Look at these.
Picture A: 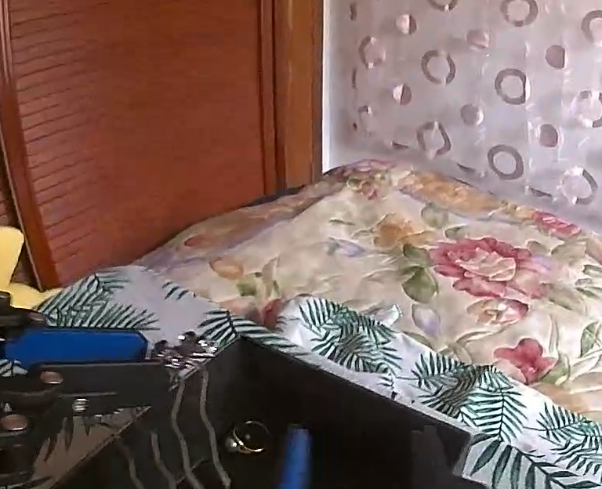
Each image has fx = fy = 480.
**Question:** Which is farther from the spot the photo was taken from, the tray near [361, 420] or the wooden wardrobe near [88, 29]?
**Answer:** wooden wardrobe

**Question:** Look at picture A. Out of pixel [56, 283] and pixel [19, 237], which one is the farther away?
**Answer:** pixel [56, 283]

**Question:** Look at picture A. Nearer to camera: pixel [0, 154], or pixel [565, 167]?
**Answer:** pixel [0, 154]

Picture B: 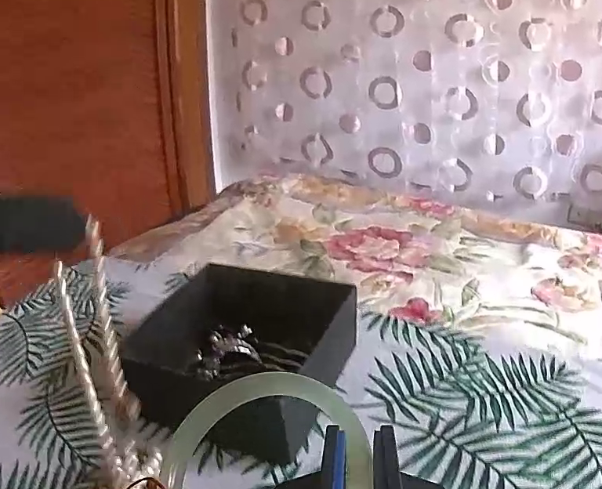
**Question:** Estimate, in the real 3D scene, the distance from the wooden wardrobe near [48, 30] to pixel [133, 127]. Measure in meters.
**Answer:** 0.401

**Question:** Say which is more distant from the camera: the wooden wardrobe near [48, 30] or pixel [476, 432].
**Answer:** wooden wardrobe near [48, 30]

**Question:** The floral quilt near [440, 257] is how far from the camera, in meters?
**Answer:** 1.132

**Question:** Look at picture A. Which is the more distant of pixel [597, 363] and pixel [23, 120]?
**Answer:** pixel [23, 120]

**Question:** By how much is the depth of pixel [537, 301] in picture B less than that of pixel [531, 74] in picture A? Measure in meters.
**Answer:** 0.708

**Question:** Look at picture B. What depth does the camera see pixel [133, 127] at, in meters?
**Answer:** 1.278

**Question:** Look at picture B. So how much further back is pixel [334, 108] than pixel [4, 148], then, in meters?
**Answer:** 1.248

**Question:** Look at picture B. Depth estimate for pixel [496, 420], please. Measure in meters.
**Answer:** 0.283

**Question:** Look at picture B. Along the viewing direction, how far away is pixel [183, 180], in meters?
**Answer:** 1.506

